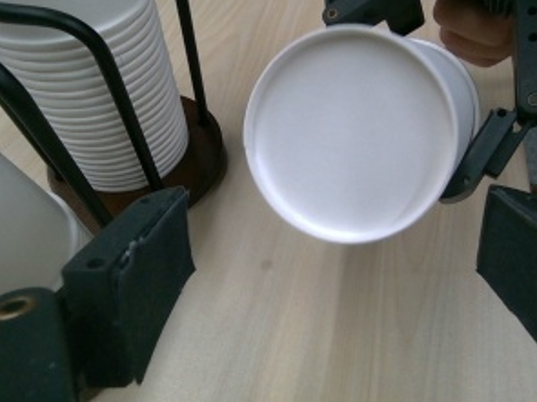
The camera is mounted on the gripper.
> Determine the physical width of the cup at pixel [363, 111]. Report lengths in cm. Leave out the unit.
5.3
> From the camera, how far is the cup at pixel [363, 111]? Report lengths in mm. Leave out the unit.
98
